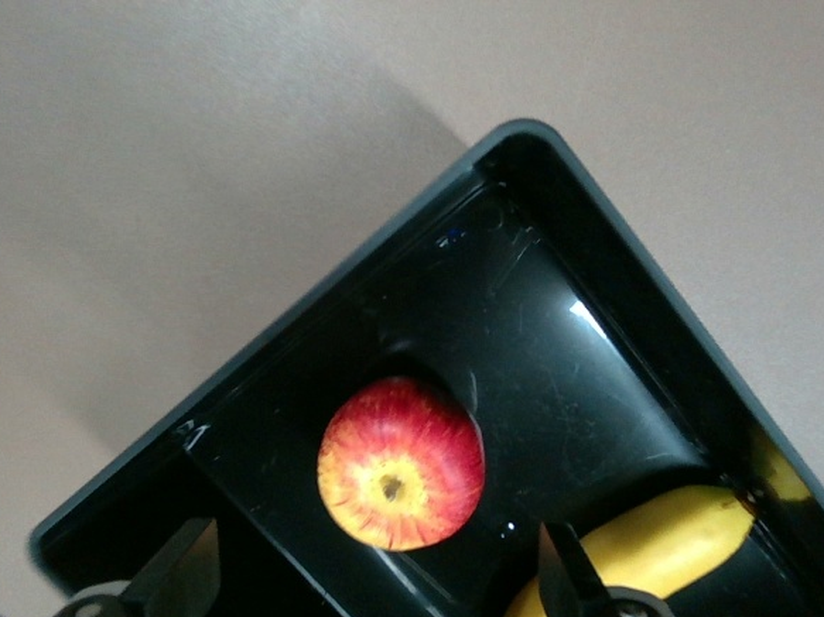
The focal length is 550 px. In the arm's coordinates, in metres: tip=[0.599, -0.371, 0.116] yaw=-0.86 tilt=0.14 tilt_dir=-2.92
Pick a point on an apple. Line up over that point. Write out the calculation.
Apple: at (400, 459)
Going straight down, the gripper lands at: (397, 466)
Error right in the picture ≈ 0.001 m
Error up in the picture ≈ 0.003 m
Picture right, in the arm's axes = (cos(yaw), sin(yaw)) = (cos(-0.86), sin(-0.86)) = (0.652, -0.758)
Picture up, in the arm's axes = (-sin(yaw), cos(yaw)) = (0.758, 0.652)
Move = error right · picture right + error up · picture up = 0.001 · (0.652, -0.758) + 0.003 · (0.758, 0.652) = (0.003, 0.001) m
New position = tip + move = (0.599, -0.371) + (0.003, 0.001) = (0.602, -0.370) m
Distance to move = √(0.003² + 0.001²) = 0.003 m
Lined up already (within 0.02 m)? 0.003 < 0.02, so yes
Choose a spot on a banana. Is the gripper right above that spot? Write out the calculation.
Banana: at (655, 549)
Going straight down, the gripper lands at: (397, 466)
Error right in the picture ≈ 0.118 m
Error up in the picture ≈ -0.057 m
Picture right, in the arm's axes = (cos(yaw), sin(yaw)) = (cos(-0.86), sin(-0.86)) = (0.652, -0.758)
Picture up, in the arm's axes = (-sin(yaw), cos(yaw)) = (0.758, 0.652)
Move = error right · picture right + error up · picture up = 0.118 · (0.652, -0.758) + (-0.057) · (0.758, 0.652) = (0.034, -0.127) m
New position = tip + move = (0.599, -0.371) + (0.034, -0.127) = (0.633, -0.498) m
Distance to move = √(0.034² + (-0.127)²) = 0.131 m
Lined up (within 0.02 m)? 0.131 ≥ 0.02, so no
